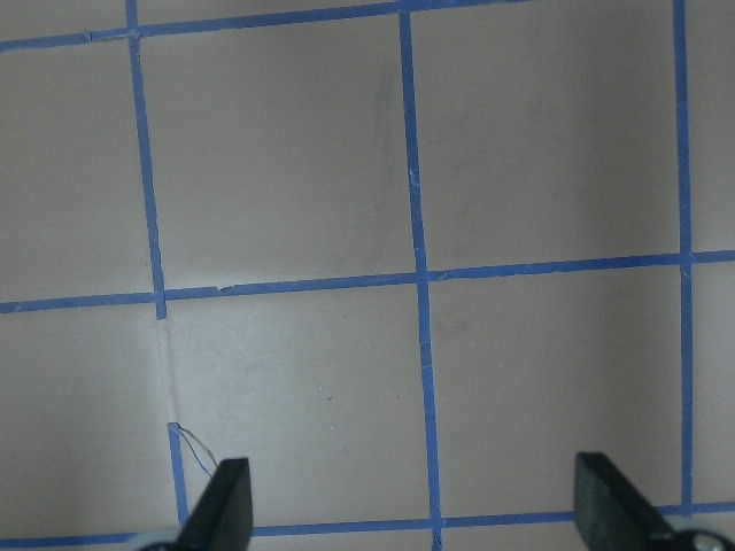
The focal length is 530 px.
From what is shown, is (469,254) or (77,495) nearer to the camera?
(469,254)

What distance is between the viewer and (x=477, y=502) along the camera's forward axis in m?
0.512

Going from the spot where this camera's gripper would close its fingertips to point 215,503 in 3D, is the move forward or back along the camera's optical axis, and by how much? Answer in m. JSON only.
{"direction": "back", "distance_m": 0.040}

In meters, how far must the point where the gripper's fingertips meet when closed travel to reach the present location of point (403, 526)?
0.403

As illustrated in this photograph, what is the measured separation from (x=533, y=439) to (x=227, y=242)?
34.0 centimetres

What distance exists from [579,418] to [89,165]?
51.2 centimetres

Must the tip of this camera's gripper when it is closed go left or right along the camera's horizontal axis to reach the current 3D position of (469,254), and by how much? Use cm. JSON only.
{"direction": "right", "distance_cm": 7.9}

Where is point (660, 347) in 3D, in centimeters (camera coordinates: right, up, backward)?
(26.8, -6.6, -49.1)

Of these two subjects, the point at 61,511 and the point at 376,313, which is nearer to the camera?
the point at 376,313

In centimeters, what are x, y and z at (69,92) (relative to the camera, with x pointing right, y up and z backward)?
(-27.4, 16.7, -48.5)

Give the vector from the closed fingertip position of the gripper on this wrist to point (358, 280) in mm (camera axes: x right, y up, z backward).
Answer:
(-22, 53, -334)

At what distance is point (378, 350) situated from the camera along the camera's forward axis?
500 mm

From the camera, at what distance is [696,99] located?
46.7 centimetres

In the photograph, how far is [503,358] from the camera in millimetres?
497

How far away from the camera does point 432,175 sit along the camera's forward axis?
48.2 centimetres

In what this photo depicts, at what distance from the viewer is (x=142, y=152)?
48.9 cm

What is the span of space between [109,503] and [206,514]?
0.496m

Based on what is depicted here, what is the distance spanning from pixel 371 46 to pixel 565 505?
0.463m

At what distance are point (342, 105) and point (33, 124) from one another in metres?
0.286

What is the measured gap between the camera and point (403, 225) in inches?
19.20

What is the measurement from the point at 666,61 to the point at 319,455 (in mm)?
476

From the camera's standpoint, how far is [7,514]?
531 mm

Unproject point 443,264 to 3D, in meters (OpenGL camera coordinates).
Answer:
(0.068, 0.010, -0.490)

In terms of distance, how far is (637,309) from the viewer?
1.600 ft
